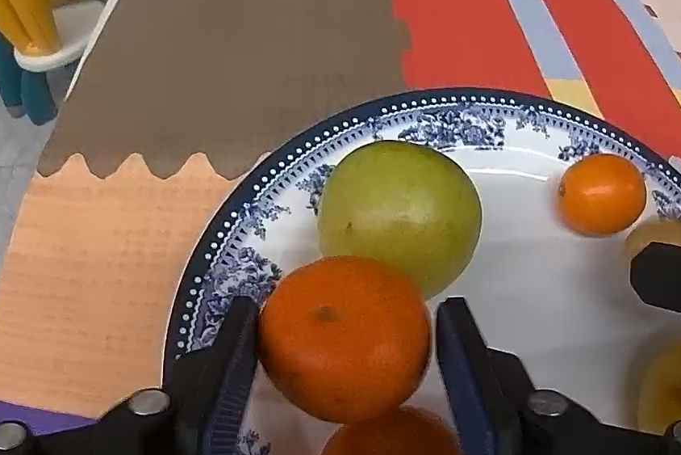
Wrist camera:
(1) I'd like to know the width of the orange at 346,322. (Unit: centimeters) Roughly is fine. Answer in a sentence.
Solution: From the image, the width of the orange at 346,322 is estimated at 4 centimeters.
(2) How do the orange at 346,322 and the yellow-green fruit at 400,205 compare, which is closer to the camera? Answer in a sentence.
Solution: In this photo, of the orange at 346,322 and the yellow-green fruit at 400,205, the one closer to the camera is the orange.
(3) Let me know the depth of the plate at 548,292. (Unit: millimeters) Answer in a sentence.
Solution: Seen from the camera, the plate at 548,292 lies at a depth of 161 millimeters.
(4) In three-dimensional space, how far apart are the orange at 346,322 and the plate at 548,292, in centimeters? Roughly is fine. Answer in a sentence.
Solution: Between the orange at 346,322 and the plate at 548,292, the distance is 10 centimeters.
